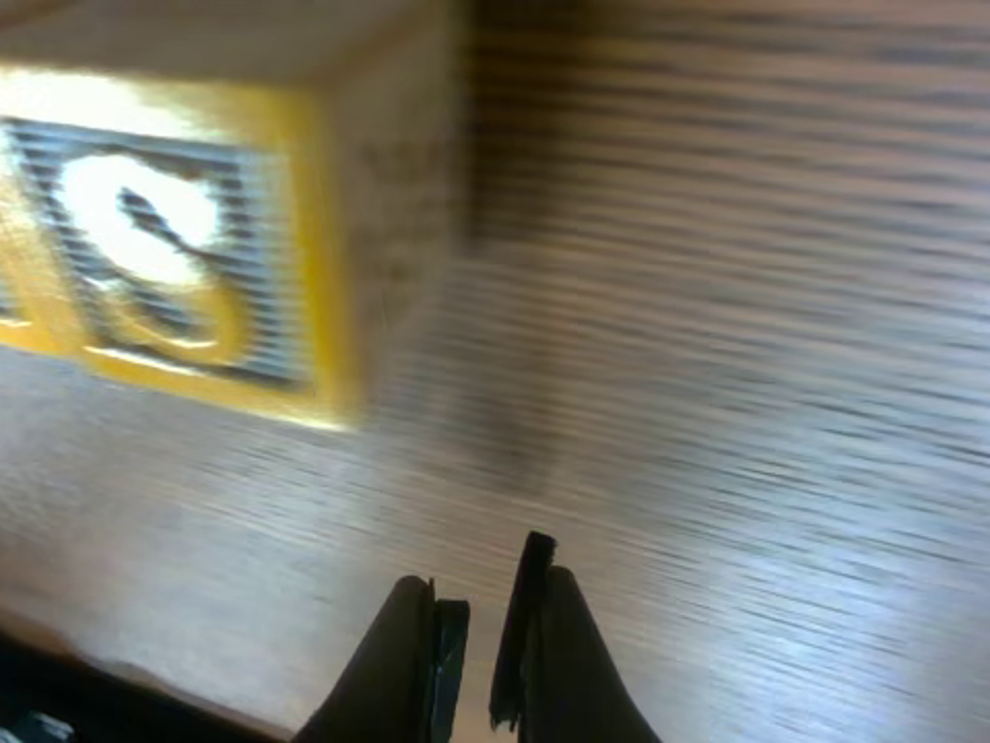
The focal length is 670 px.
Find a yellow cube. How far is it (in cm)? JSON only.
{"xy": [213, 141], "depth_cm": 4.7}
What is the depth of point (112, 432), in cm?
13.9
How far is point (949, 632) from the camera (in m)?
0.096
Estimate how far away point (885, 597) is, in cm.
9.6
